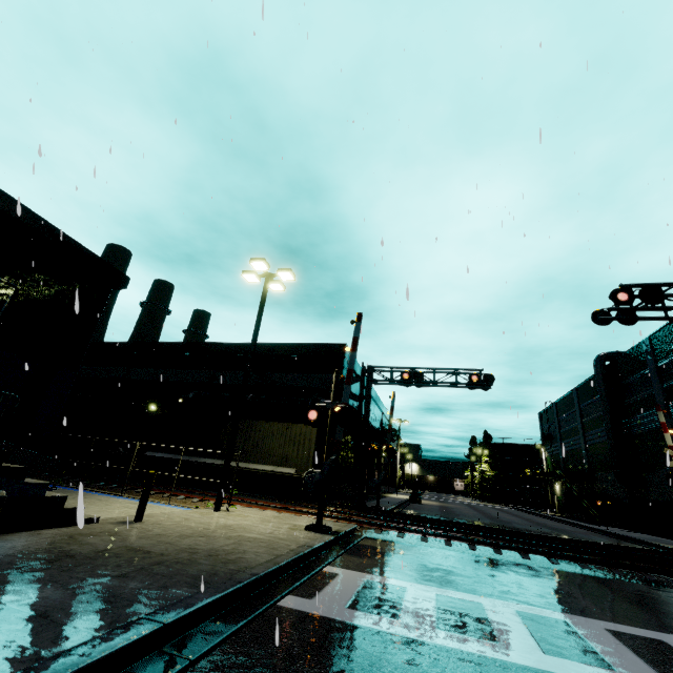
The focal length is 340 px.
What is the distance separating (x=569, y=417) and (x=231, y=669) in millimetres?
52436

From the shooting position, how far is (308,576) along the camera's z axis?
6535mm

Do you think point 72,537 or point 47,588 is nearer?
point 47,588

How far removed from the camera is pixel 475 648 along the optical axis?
452 cm

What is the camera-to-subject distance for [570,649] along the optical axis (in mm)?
4844

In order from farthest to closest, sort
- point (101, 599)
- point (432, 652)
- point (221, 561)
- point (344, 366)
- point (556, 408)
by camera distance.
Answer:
point (556, 408) → point (344, 366) → point (221, 561) → point (432, 652) → point (101, 599)

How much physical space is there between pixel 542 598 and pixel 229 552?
6632mm

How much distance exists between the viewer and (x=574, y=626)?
5.78 meters

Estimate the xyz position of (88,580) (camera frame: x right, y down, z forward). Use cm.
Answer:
(-330, 326, 449)

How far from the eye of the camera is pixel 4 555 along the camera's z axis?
16.6 ft

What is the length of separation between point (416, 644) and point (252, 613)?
7.29ft

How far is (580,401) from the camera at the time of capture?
40.7 meters

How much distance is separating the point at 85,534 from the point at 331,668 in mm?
5904

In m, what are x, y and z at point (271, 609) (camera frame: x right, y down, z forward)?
(-0.96, 4.04, 4.98)

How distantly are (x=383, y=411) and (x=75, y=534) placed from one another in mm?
39725

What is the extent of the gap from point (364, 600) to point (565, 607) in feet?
14.2

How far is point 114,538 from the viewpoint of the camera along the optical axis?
6715 millimetres

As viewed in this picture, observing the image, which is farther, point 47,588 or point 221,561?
point 221,561

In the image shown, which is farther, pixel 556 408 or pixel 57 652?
pixel 556 408

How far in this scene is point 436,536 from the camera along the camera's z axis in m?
11.9

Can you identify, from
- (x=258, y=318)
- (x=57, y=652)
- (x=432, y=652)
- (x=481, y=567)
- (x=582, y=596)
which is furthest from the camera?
(x=258, y=318)

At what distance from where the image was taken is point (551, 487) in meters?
50.8

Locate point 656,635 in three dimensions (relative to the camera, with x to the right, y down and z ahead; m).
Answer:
(5.52, 5.16, 5.80)
